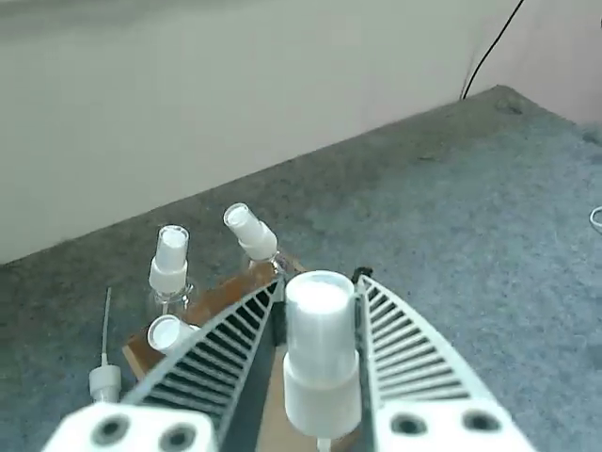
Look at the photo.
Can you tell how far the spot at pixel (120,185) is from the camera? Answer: Approximately 45.3 cm.
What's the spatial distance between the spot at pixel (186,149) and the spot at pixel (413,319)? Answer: Approximately 41.0 cm.
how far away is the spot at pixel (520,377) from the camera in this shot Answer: Approximately 33.4 cm.
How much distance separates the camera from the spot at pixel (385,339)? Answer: Approximately 9.9 cm.
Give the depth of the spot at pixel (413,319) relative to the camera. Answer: Approximately 10.4 cm.
